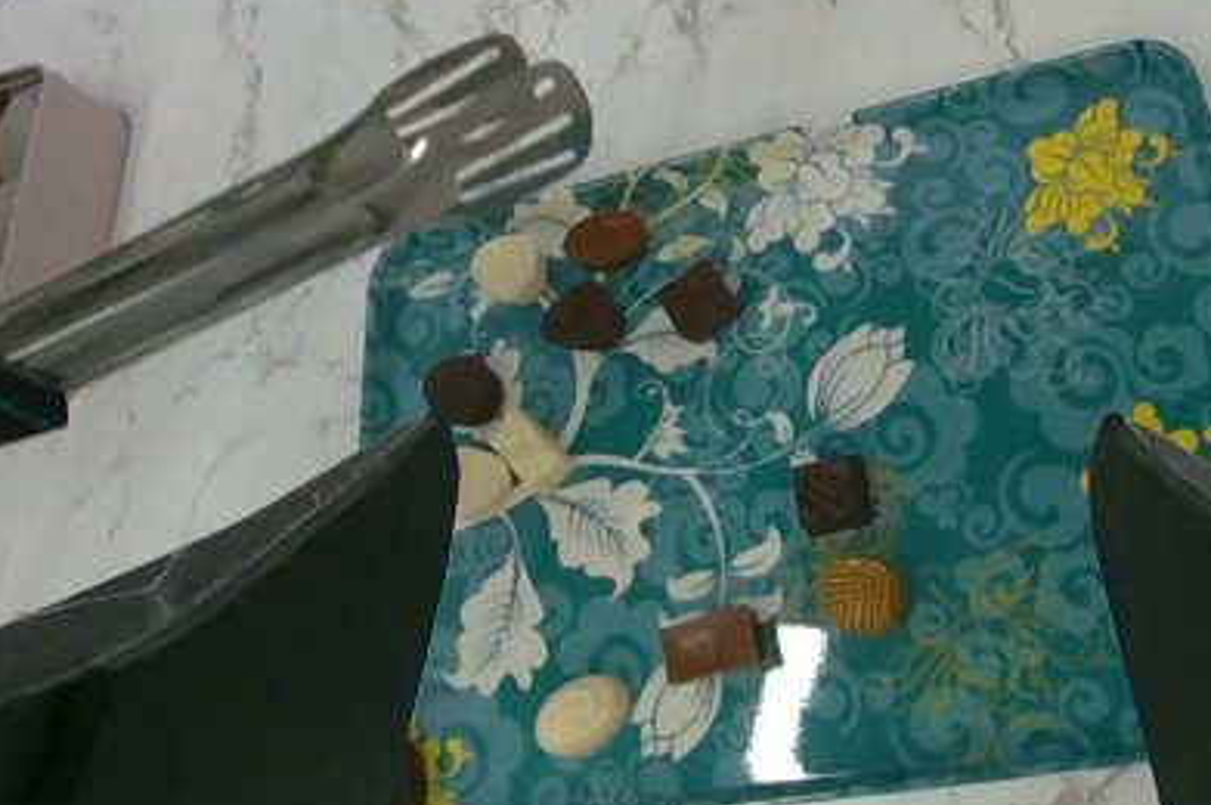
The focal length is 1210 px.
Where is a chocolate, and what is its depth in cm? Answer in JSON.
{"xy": [720, 639], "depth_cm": 43.9}
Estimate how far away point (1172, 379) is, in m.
0.437
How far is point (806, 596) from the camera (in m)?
0.451
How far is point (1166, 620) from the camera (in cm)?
12.1
